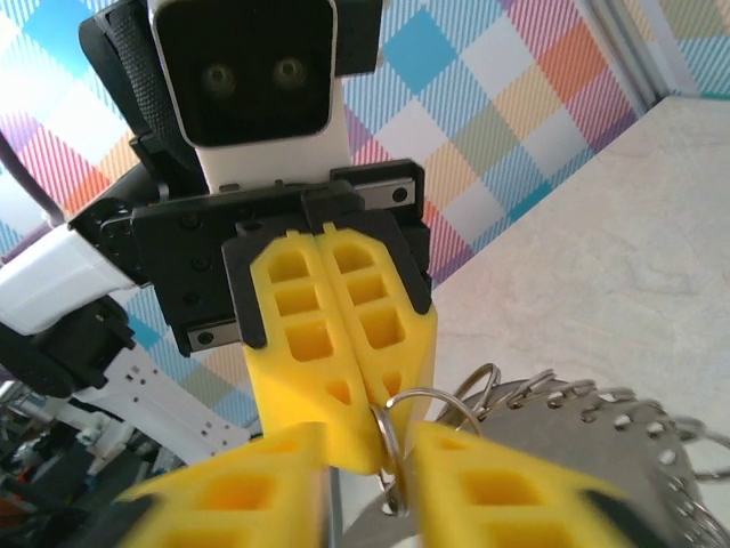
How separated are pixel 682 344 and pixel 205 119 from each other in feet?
1.490

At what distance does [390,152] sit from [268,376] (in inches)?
26.04

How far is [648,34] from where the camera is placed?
64.8 centimetres

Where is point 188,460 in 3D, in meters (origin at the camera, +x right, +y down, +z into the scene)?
(-0.199, 0.216, 0.519)

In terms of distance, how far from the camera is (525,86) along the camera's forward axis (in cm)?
70.5

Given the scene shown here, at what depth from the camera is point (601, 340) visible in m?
0.468

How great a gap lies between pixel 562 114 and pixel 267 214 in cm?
73.1

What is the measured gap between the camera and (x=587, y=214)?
618 millimetres

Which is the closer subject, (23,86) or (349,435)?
(349,435)

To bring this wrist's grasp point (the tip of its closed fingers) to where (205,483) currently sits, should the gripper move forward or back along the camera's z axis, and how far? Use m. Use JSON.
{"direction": "back", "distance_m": 0.023}

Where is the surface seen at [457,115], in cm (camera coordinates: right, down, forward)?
(15.7, -25.4, 71.2)

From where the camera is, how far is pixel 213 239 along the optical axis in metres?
0.145

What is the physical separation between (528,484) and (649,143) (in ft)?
2.336

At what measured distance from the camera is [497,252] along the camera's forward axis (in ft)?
2.317

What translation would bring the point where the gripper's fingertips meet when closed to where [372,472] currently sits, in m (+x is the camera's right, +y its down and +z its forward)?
(0.001, 0.009, 0.008)

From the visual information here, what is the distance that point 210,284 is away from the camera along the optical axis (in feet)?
0.502

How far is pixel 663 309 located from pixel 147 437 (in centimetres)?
134.8

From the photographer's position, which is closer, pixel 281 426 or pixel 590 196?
pixel 281 426

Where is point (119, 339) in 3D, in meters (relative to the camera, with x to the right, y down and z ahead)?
(-0.241, 0.064, 0.447)

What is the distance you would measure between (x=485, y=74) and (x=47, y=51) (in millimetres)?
635

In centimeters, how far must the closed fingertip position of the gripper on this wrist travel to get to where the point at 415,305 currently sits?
4.0

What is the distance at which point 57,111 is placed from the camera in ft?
2.136

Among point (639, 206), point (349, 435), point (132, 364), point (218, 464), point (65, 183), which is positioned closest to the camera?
point (218, 464)

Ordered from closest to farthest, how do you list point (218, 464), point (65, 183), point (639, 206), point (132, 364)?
point (218, 464) < point (132, 364) < point (639, 206) < point (65, 183)

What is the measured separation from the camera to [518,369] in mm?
521

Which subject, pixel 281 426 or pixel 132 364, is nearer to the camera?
pixel 281 426

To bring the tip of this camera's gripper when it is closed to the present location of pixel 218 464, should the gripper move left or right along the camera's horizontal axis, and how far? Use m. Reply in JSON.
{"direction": "left", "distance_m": 0.024}
